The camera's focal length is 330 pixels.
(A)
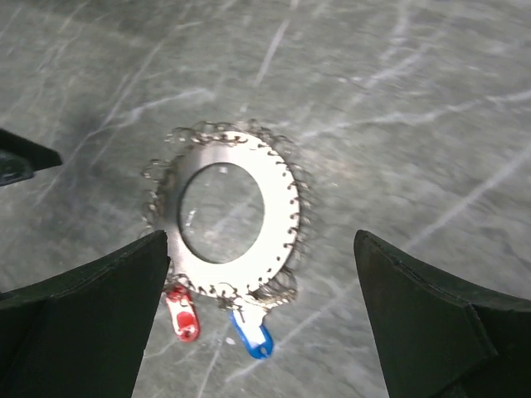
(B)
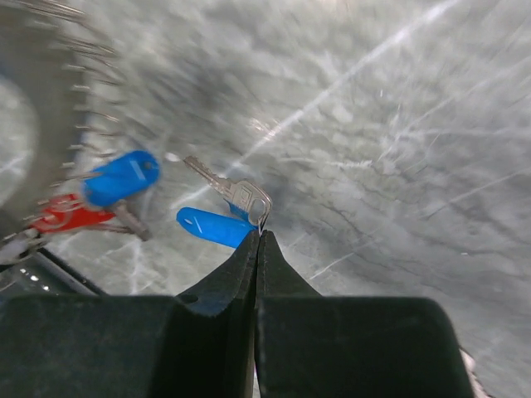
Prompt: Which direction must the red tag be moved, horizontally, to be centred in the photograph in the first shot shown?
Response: Right

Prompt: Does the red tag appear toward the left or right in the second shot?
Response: Left

